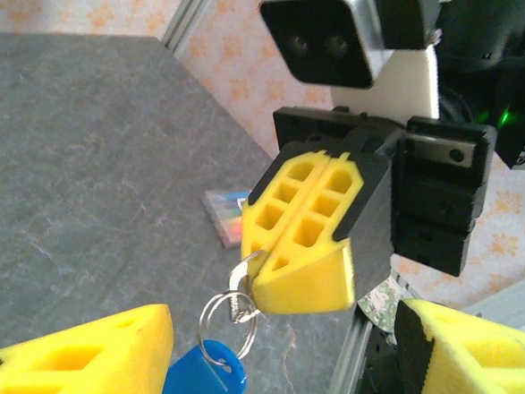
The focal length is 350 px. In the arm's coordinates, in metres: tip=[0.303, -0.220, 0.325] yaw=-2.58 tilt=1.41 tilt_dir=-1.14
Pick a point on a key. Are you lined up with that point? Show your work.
Key: pixel (240, 283)
Going straight down, the gripper lands at: (209, 371)
Error right in the picture ≈ -0.003 m
Error up in the picture ≈ 0.024 m
Picture right, in the arm's axes = (cos(yaw), sin(yaw)) = (cos(-2.58), sin(-2.58)) = (-0.846, -0.533)
Picture up, in the arm's axes = (-sin(yaw), cos(yaw)) = (0.533, -0.846)
Move = error right × picture right + error up × picture up = -0.003 × (-0.846, -0.533) + 0.024 × (0.533, -0.846) = (0.015, -0.019) m
Goal = tip + move = (0.303, -0.220) + (0.015, -0.019) = (0.318, -0.239) m
Length of the move = √(0.015² + (-0.019)²) = 0.024 m
Lined up (within 0.02 m)? 0.024 ≥ 0.02, so no
